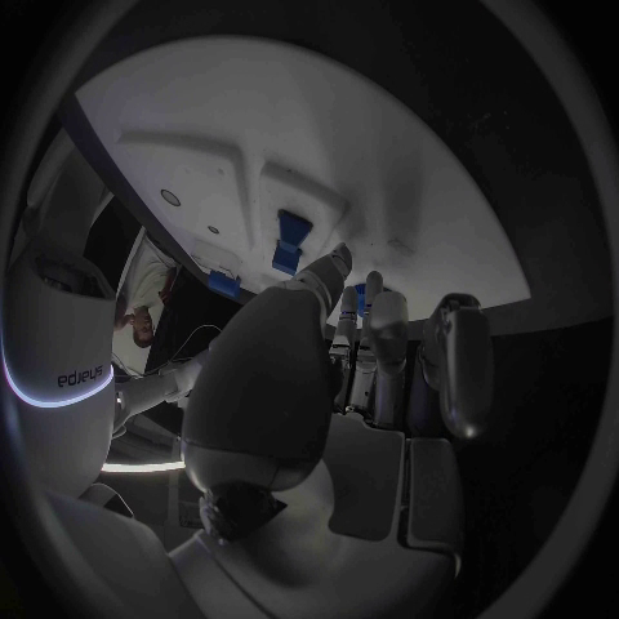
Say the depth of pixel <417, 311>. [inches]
8 in
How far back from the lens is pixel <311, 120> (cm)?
6 cm
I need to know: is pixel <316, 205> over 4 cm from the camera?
Yep
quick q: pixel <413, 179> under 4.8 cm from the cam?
Nope
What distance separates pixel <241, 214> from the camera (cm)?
13 cm
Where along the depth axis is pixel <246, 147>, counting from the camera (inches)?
3 in
